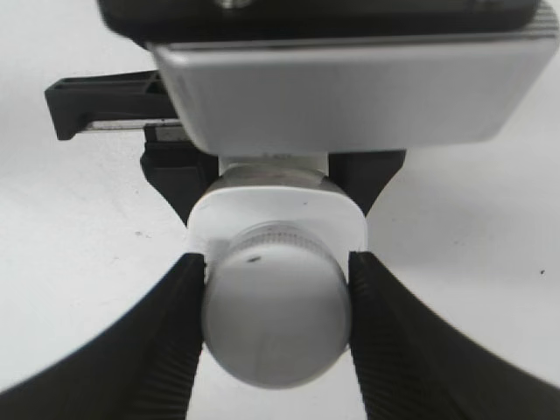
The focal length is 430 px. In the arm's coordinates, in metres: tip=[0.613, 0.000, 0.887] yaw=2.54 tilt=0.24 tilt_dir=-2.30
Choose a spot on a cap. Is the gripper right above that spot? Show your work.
Cap: at (273, 302)
Going straight down, the gripper lands at: (278, 283)
Gap right in the image: about -0.002 m
Gap up in the image: about 0.002 m
Image right, in the arm's axes = (cos(yaw), sin(yaw)) = (cos(2.54), sin(2.54)) = (-0.824, 0.566)
Image up, in the arm's axes = (-sin(yaw), cos(yaw)) = (-0.566, -0.824)
Move = gap right * image right + gap up * image up = -0.002 * (-0.824, 0.566) + 0.002 * (-0.566, -0.824) = (0.001, -0.003) m
New position = tip + move = (0.613, 0.000) + (0.001, -0.003) = (0.614, -0.003) m
Length of the move = sqrt(0.001^2 + (-0.003)^2) = 0.003 m
Lined up (within 0.02 m)? 0.003 < 0.02, so yes
